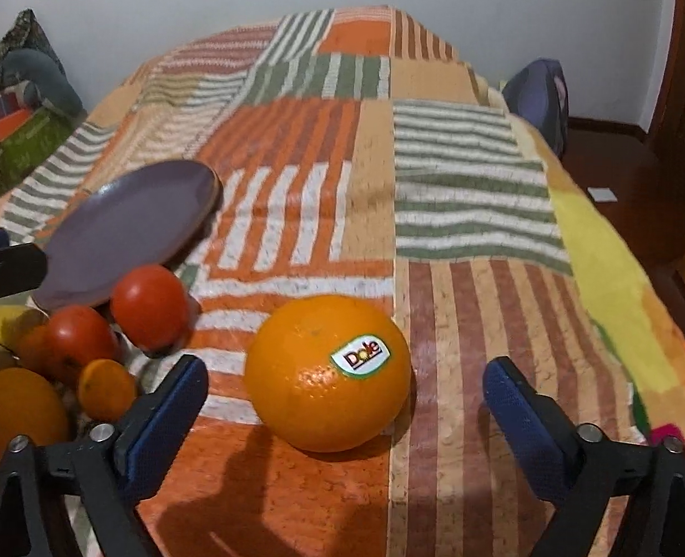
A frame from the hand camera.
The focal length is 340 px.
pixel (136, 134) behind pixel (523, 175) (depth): 136 millimetres
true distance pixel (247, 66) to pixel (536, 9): 1320 millimetres
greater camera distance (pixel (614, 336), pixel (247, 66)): pixel (247, 66)
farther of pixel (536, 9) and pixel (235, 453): pixel (536, 9)
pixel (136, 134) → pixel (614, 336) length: 549 millimetres
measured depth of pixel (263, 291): 187 millimetres
